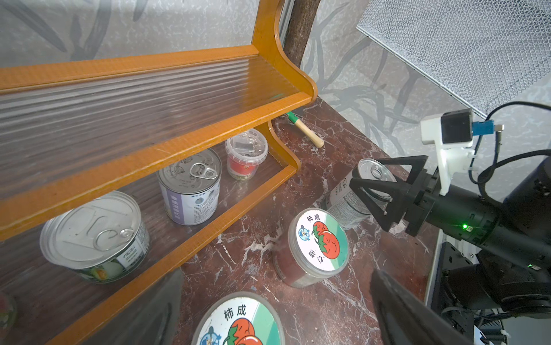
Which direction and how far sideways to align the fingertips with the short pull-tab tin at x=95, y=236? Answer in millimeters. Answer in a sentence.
To line the gripper up with the short pull-tab tin at x=95, y=236, it needs to move 174 mm left.
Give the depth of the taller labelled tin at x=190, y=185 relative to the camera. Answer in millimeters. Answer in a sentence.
The depth of the taller labelled tin at x=190, y=185 is 226 mm.
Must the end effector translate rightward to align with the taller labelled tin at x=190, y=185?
No.
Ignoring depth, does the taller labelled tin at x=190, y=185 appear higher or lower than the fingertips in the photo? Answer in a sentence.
The taller labelled tin at x=190, y=185 is higher in the photo.
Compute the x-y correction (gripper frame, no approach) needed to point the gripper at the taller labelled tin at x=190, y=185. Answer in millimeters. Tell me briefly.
Go 98 mm left and 27 mm down.
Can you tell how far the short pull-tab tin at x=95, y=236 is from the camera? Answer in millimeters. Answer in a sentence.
Relative to the camera, the short pull-tab tin at x=95, y=236 sits at a depth of 188 mm.
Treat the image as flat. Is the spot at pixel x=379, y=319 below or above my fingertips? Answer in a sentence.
The spot at pixel x=379, y=319 appears below the fingertips in the image.
